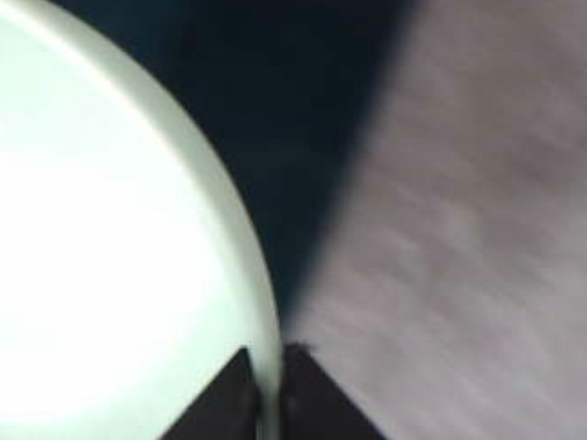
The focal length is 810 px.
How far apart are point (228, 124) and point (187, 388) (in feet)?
0.423

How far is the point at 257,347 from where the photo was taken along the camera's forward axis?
0.373 ft

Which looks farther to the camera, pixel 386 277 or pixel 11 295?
pixel 386 277

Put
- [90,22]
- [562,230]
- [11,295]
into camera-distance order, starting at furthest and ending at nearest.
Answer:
[90,22] > [562,230] > [11,295]

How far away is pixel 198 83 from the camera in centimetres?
26.5

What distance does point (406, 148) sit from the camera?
25.4cm

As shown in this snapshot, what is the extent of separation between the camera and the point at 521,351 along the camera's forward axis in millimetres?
246

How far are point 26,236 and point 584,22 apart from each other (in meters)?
0.174

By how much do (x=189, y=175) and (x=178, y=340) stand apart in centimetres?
5.4

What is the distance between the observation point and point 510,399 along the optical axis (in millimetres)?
246

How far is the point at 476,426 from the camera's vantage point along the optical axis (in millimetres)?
248

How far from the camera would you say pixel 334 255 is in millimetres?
258

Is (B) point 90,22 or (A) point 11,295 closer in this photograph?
(A) point 11,295

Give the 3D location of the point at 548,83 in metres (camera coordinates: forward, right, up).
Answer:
(0.245, 0.077, 0.041)

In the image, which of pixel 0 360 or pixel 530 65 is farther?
pixel 530 65

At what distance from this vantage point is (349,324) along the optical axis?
25.7 centimetres

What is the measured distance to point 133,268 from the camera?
155 mm

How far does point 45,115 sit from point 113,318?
4.2 cm

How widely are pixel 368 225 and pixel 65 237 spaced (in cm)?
11.9

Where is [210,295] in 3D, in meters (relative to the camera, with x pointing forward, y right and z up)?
(0.143, -0.015, -0.013)

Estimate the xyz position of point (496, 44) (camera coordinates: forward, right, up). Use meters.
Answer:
(0.248, 0.062, 0.054)

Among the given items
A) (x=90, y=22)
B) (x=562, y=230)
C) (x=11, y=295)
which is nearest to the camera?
(x=11, y=295)

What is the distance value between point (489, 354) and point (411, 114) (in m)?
0.077
